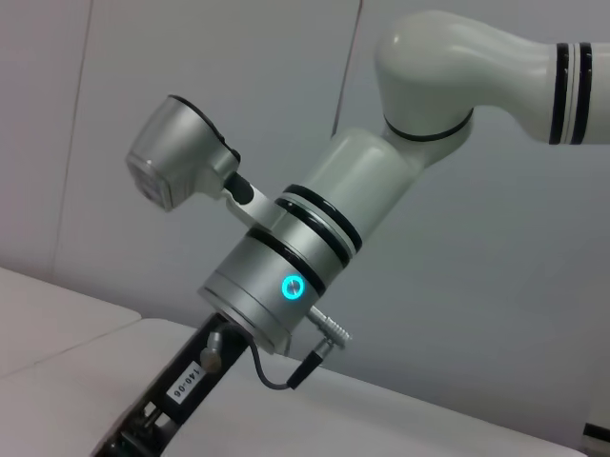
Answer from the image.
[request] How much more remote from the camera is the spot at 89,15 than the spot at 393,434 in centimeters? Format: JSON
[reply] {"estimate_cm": 22.9}
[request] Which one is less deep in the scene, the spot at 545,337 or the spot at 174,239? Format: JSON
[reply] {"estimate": "spot at 545,337"}
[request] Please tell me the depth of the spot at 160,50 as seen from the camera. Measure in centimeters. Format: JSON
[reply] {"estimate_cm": 82.4}
